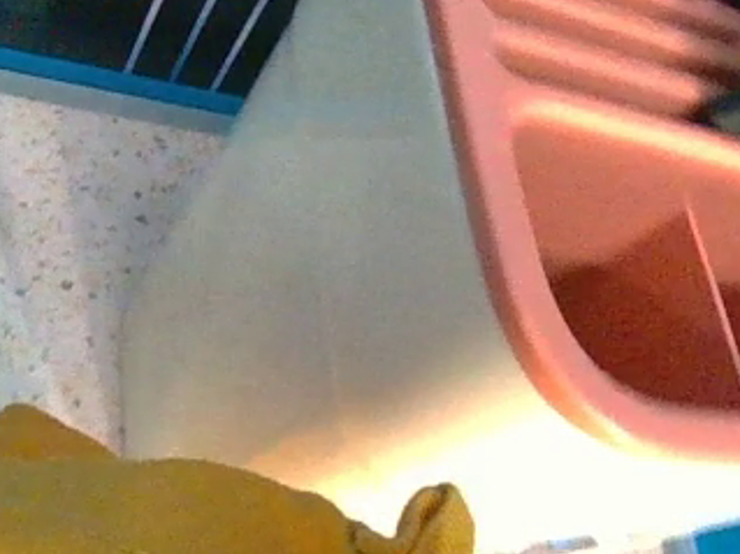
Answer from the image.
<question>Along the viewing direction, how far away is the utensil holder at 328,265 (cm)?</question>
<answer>17.1</answer>
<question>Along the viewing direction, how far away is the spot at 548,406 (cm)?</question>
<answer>12.0</answer>
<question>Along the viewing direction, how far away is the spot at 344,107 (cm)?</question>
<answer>16.8</answer>
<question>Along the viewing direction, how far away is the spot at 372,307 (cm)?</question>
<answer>15.3</answer>
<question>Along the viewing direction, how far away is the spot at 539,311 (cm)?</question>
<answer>12.2</answer>
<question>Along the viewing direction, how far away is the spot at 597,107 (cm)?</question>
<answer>14.5</answer>
